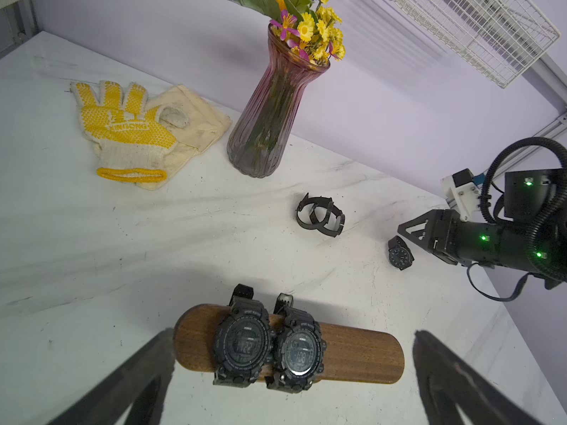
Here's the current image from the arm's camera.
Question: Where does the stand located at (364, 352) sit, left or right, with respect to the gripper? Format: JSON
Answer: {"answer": "right"}

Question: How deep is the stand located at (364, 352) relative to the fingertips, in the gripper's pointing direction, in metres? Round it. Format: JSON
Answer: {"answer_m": 0.11}

